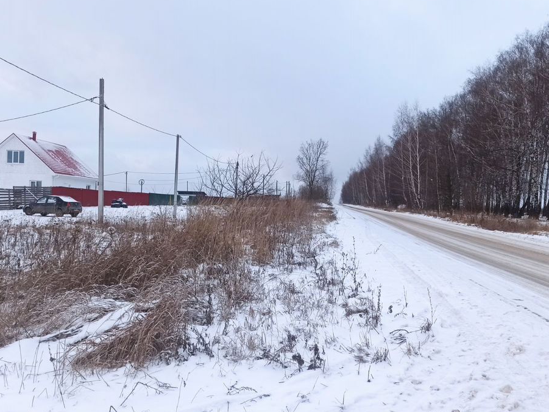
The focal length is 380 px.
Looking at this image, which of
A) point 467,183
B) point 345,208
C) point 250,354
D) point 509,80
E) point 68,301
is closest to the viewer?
point 250,354

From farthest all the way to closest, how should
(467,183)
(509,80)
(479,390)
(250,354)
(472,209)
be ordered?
(467,183) → (472,209) → (509,80) → (250,354) → (479,390)

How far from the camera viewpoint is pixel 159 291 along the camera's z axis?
15.3 feet

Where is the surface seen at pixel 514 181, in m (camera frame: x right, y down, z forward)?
(20.23, -2.03, 30.72)

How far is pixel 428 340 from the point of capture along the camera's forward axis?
404 cm

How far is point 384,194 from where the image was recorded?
6550 centimetres

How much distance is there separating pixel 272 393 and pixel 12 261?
6.27m

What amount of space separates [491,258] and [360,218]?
18.3 m

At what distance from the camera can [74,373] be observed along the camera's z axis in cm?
339

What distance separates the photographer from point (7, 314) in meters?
4.38

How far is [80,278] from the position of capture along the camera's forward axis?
17.2 feet

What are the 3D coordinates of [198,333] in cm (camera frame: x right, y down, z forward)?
(-80, 136, 410)

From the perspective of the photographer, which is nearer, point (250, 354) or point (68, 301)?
point (250, 354)

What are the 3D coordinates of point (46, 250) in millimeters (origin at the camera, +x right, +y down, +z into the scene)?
(-4190, 821, 7152)

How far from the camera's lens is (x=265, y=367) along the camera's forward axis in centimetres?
362

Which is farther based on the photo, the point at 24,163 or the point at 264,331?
the point at 24,163

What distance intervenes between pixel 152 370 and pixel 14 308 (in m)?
2.08

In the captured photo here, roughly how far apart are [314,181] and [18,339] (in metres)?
55.6

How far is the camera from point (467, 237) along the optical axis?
14738 mm

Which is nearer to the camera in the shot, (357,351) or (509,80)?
(357,351)

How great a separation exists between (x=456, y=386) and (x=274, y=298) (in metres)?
2.92

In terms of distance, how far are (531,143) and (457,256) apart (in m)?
20.7

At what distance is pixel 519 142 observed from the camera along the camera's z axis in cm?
2572
